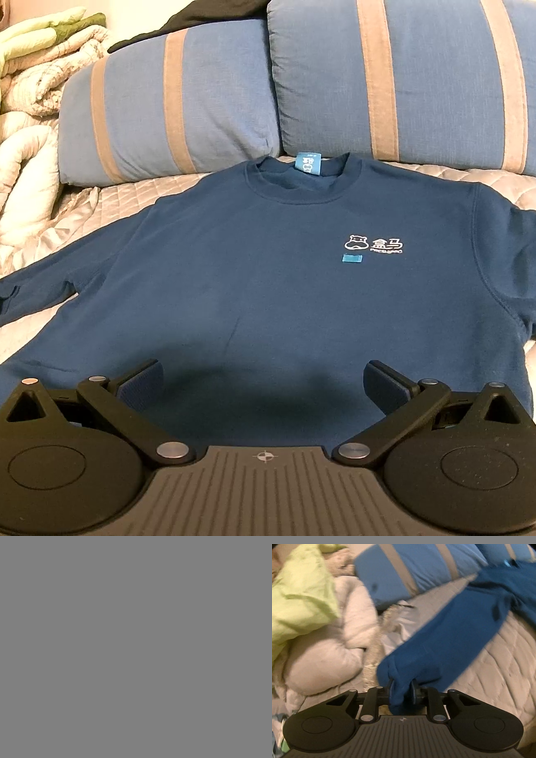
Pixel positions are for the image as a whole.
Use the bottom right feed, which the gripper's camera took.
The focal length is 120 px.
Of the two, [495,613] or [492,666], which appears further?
[495,613]

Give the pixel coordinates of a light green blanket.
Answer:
[303,598]

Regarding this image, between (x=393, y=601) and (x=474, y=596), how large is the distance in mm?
325

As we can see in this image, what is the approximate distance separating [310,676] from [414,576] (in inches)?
19.59

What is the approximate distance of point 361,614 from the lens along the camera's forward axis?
367 mm

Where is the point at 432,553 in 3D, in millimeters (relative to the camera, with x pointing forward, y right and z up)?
(361, 118, 408)

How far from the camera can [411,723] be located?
0.185 ft

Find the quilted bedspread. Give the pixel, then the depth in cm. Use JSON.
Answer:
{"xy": [503, 675], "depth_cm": 12.1}

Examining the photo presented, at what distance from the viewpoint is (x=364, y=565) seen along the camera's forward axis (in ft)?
1.362

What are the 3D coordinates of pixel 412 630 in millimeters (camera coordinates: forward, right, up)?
(308, 23, 60)

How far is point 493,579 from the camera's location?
0.235 meters

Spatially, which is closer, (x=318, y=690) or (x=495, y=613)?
(x=495, y=613)

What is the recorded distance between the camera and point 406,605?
1.457 feet

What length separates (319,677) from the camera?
256 mm

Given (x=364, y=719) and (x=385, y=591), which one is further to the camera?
(x=385, y=591)

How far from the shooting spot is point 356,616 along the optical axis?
355 mm

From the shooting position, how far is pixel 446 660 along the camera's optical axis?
17.4cm

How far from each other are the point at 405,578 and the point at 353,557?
0.385 metres

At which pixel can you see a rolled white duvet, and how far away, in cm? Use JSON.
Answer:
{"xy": [326, 662], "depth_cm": 24.3}

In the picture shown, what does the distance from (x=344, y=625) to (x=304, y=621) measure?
0.170m
